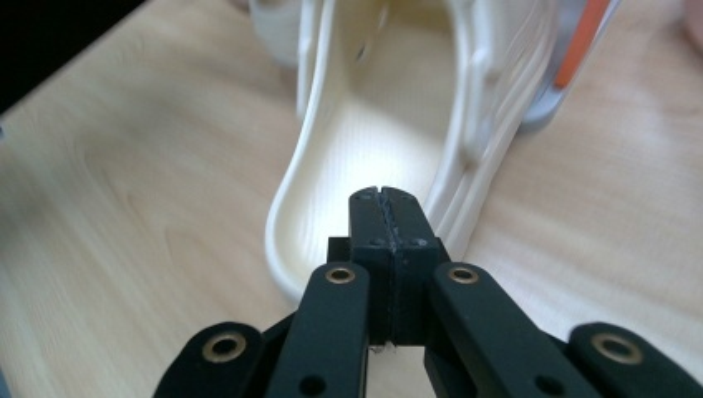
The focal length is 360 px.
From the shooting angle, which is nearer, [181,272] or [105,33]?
[181,272]

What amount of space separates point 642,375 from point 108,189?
0.334 meters

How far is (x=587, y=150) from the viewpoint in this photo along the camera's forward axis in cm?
19.4

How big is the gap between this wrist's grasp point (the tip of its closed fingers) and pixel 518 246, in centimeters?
10.1

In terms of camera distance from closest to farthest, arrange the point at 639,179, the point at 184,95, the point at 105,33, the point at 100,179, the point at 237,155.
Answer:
1. the point at 639,179
2. the point at 237,155
3. the point at 100,179
4. the point at 184,95
5. the point at 105,33

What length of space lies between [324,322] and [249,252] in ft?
0.555

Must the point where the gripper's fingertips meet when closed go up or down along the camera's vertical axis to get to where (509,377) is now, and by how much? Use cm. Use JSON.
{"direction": "down", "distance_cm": 1.6}

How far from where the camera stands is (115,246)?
0.253 metres

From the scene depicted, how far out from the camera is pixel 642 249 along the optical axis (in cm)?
16.3

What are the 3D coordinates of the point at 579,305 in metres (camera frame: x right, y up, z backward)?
(0.102, -0.047, -0.158)

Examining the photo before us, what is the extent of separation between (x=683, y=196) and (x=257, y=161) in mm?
242

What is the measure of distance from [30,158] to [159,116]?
14.2 cm

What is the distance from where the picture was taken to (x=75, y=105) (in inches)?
14.56

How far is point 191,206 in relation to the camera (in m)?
0.252

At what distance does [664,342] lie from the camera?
0.144 m

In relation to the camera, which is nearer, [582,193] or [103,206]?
[582,193]

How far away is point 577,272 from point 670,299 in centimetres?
3.4

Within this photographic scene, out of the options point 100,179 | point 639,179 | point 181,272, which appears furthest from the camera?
point 100,179

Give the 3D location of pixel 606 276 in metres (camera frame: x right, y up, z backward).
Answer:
(0.116, -0.034, -0.161)

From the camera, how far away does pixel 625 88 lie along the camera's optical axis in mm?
207

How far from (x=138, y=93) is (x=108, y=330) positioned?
0.762 ft

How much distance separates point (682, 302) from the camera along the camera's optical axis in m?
0.149

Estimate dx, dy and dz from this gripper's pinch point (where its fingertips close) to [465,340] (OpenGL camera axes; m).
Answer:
(0.010, -0.015, 0.053)

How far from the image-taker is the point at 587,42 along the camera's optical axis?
0.651ft

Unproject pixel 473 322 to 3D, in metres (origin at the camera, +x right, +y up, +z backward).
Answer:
(0.021, -0.021, -0.060)

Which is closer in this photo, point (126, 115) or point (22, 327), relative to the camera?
point (22, 327)

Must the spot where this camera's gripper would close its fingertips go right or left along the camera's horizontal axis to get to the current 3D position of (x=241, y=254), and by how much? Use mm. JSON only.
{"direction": "left", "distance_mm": 76}
